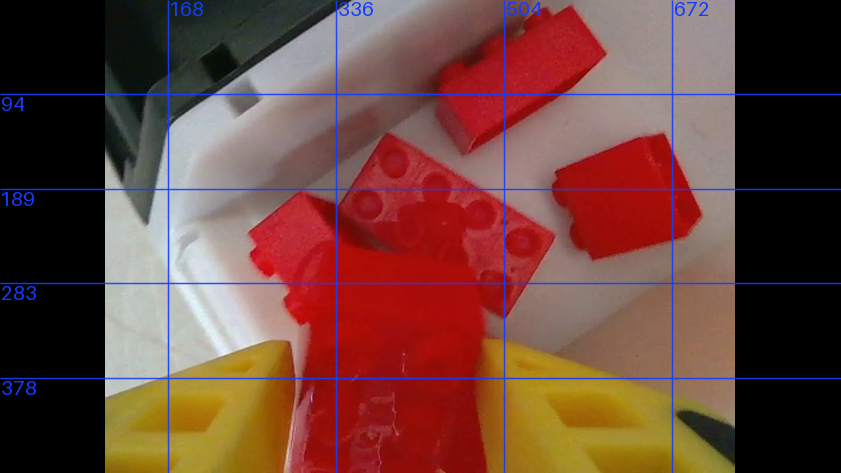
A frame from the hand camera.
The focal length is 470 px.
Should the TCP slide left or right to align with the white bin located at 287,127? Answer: I'd say left.
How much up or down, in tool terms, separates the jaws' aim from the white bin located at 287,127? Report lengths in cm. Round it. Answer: Go 3 cm up.
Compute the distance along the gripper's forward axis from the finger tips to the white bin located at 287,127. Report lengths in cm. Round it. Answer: Close to 5 cm.
